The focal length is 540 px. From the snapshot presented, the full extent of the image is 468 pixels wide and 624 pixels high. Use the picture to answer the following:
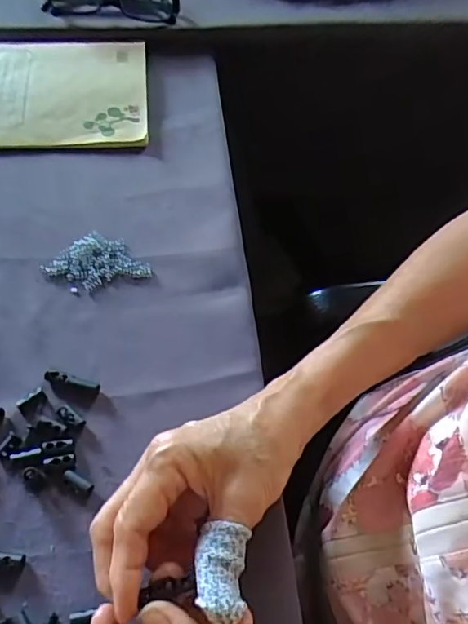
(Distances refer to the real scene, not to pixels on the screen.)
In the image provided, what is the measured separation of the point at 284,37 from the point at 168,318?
14.21 inches

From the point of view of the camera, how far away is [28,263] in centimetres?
40.7

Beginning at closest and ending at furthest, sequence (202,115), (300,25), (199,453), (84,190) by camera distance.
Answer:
1. (199,453)
2. (84,190)
3. (202,115)
4. (300,25)

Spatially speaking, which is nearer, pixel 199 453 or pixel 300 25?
pixel 199 453

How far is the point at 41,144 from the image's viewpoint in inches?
18.71

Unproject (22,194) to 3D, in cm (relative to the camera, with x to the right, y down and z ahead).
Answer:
(-17.2, -9.5, 44.1)

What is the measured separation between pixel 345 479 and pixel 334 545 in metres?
0.05

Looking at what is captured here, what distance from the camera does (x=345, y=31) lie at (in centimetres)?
57.1

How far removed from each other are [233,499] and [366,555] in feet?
0.34

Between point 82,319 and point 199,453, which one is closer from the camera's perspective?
point 199,453

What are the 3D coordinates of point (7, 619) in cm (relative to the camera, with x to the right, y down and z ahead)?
(-11.7, 16.0, 28.0)

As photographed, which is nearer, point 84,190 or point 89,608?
point 89,608

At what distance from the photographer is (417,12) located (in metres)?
0.61

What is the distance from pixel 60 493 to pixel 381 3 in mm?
595

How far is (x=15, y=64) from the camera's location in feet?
1.69

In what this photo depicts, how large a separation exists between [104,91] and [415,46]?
13.12 inches

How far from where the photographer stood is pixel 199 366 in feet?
1.21

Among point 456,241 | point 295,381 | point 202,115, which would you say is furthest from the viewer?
point 202,115

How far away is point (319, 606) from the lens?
0.36 m

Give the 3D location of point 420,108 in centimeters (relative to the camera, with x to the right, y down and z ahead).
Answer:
(21.0, -22.9, 60.7)

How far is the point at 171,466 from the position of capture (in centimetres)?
25.6

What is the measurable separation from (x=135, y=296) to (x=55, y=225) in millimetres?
94

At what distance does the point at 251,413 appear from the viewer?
11.11 inches
